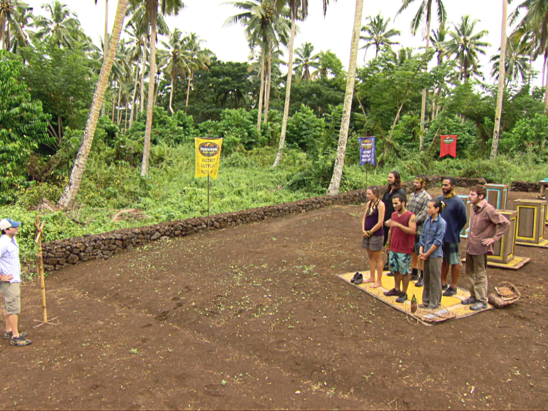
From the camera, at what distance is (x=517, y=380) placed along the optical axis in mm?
4130

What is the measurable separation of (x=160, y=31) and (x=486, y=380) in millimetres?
20439

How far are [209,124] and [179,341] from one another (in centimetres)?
2652

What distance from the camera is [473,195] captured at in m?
5.89

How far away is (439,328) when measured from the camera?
17.1 ft

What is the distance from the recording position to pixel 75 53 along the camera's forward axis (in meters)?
19.4

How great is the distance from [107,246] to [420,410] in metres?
7.56

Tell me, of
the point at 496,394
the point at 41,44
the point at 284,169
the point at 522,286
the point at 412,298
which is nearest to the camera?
the point at 496,394

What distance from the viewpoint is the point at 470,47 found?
38404mm

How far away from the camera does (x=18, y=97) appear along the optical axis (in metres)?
13.7

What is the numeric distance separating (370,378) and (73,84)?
1931cm

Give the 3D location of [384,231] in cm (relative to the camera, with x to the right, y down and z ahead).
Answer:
(183, 42, 697)

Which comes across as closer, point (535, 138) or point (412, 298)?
point (412, 298)

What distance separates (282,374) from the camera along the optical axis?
14.2 ft

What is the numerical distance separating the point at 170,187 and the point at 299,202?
5.53 metres

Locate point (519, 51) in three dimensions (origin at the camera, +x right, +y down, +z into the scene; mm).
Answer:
(19567, -12280, 34036)

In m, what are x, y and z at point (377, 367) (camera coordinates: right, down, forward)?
(1.08, 1.70, 4.41)

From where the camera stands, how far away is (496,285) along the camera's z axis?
271 inches

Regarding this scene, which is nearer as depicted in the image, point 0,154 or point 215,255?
point 215,255

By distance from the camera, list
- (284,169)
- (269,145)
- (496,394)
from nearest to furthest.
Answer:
(496,394), (284,169), (269,145)

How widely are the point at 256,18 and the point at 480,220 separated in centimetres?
2286

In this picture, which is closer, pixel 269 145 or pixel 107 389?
pixel 107 389

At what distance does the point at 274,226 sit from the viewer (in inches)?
477
